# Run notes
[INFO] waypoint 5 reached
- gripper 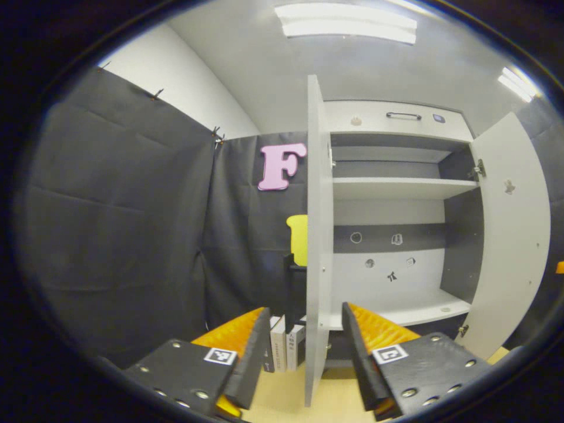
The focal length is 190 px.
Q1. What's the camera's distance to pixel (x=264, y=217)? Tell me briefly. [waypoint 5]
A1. Measured from the camera, pixel (x=264, y=217) is 80.1 cm away.

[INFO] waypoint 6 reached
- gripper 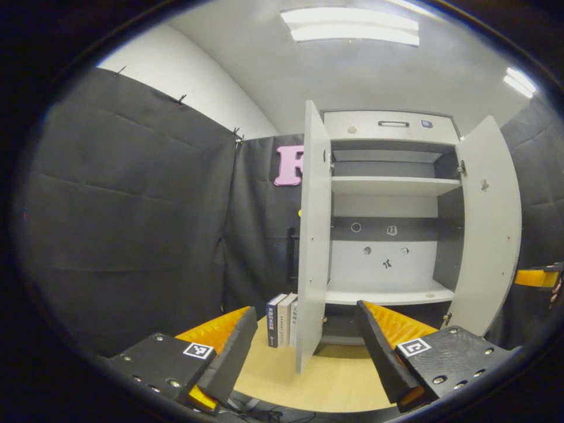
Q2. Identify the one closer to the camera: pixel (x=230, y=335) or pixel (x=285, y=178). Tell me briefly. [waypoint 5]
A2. Checking pixel (x=230, y=335) against pixel (x=285, y=178), the one with less depth is pixel (x=230, y=335).

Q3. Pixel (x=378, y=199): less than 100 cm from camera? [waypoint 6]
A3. Yes

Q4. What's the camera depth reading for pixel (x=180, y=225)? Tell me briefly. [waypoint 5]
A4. From where the picture was taken, pixel (x=180, y=225) is about 82.5 cm away.

